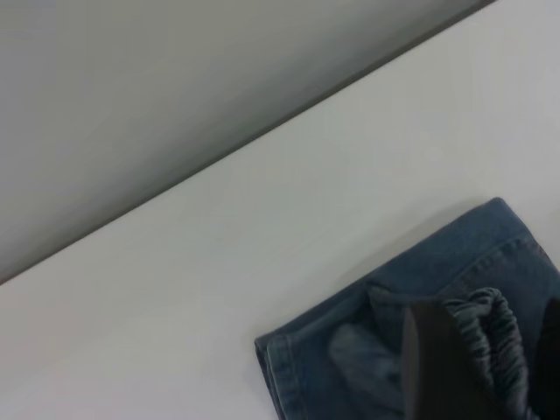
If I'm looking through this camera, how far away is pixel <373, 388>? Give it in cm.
41.2 centimetres.
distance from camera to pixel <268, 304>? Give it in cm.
46.4 centimetres.
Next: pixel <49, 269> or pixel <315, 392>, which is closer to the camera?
Pixel <315, 392>.
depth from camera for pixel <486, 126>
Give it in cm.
50.3 centimetres.
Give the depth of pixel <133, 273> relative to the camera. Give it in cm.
49.8 centimetres.
